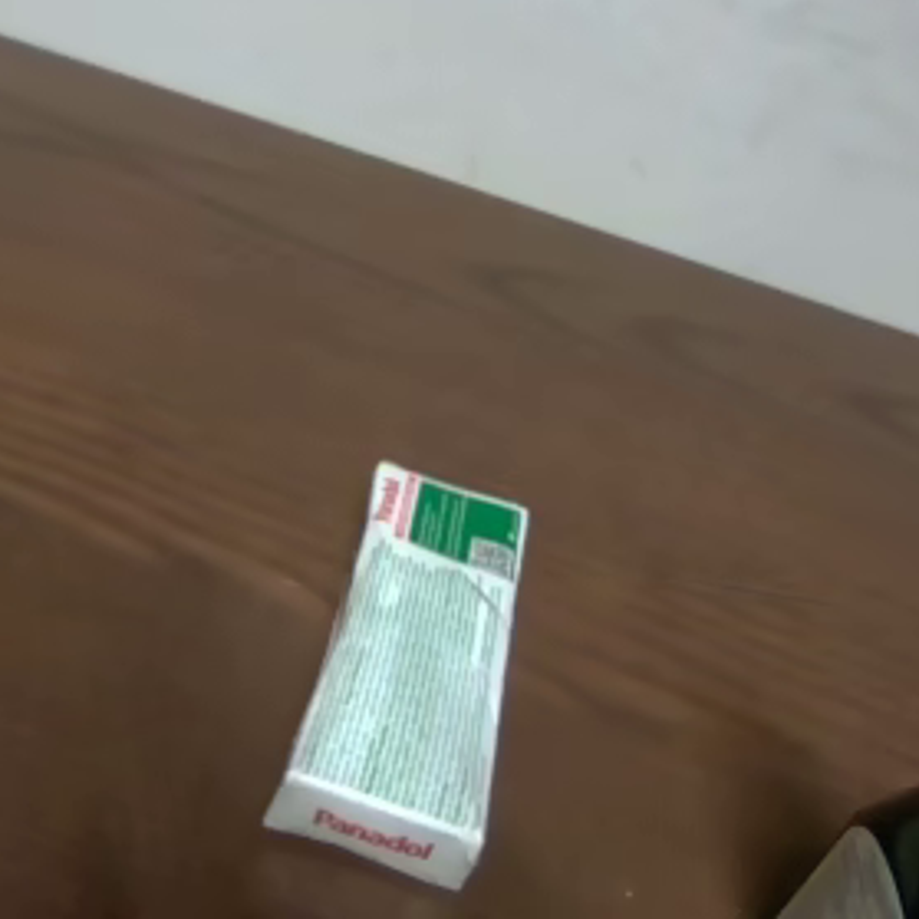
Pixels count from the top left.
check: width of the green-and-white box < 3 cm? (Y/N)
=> N
